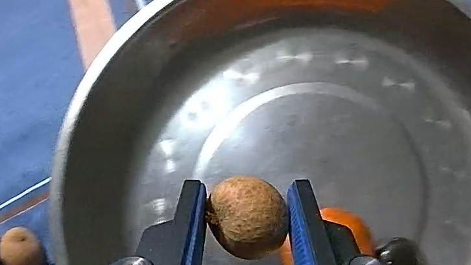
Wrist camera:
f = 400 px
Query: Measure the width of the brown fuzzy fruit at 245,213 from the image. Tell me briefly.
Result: The brown fuzzy fruit at 245,213 has a width of 0.022 m.
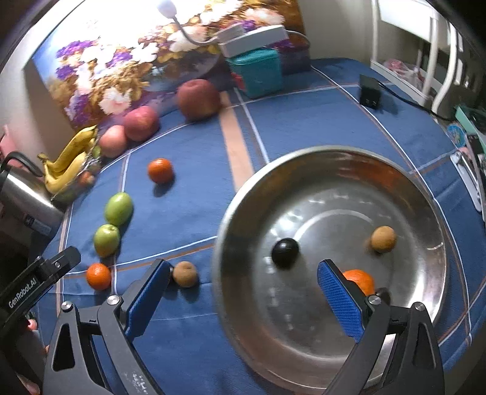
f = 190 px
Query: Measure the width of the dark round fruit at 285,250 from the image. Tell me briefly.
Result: The dark round fruit at 285,250 has a width of 0.022 m.
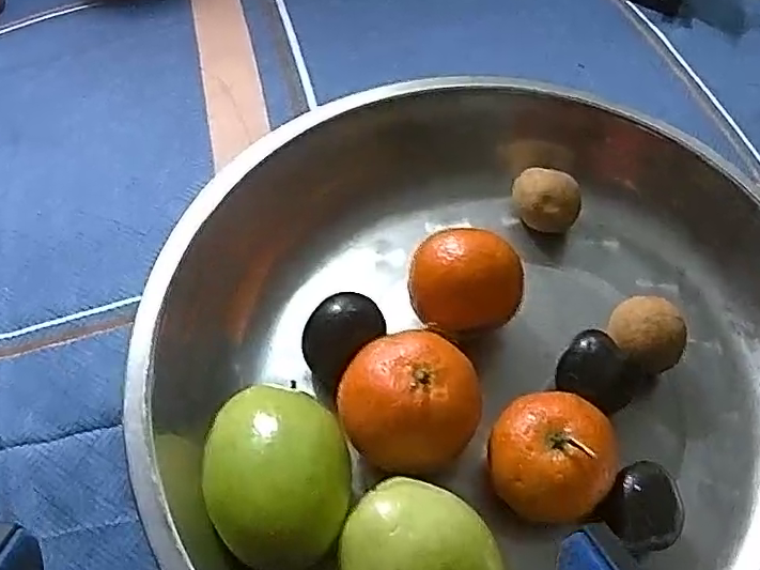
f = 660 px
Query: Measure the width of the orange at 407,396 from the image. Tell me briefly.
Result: The orange at 407,396 has a width of 0.037 m.
